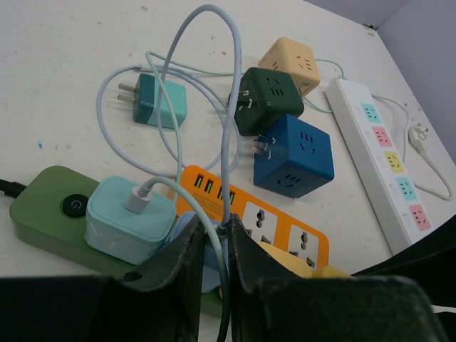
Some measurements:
In the camera image, which way should you not move to go from the orange power strip located at (x=286, y=221) toward the loose teal plug, right or left?
right
In top-left-origin pixel coordinates, is the y of the blue cube located at (x=292, y=157) minus the y of the orange power strip located at (x=286, y=221) negative or positive?
negative
Looking from the camera, where would a wedge on the tan cube located at (x=288, y=60) stop it from drifting sideways into the white strip located at (x=385, y=163), left or right?
right
Turning the picture a quarter turn clockwise, is the teal adapter then above or below the green strip located at (x=43, y=206)?
below
From this camera angle, which side of the teal adapter should you search to find the blue cube located at (x=292, y=157): right or left?
right
If the photo were rotated 180 degrees, which side of the loose teal plug would the orange power strip located at (x=286, y=221) be on, left or right?
left
